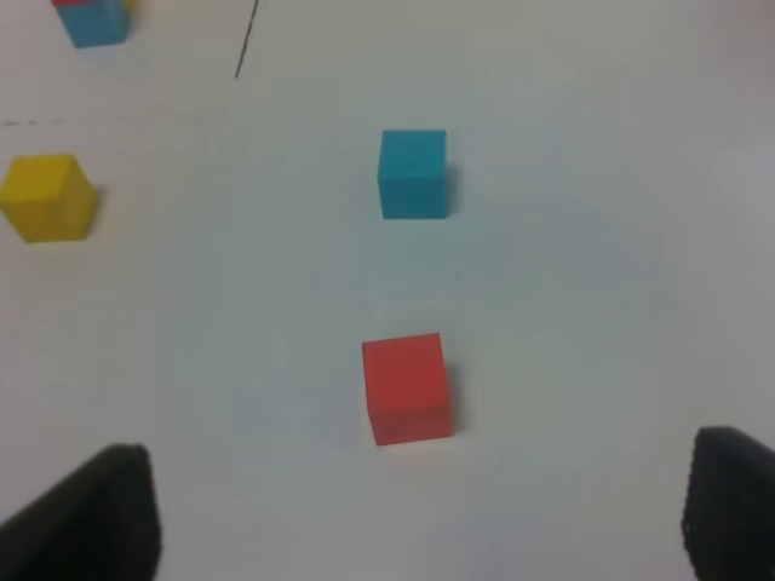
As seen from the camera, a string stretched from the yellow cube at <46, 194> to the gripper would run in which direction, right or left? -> right
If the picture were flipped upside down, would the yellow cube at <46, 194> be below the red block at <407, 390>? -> yes
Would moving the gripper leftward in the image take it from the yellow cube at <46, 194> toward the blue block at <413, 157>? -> no
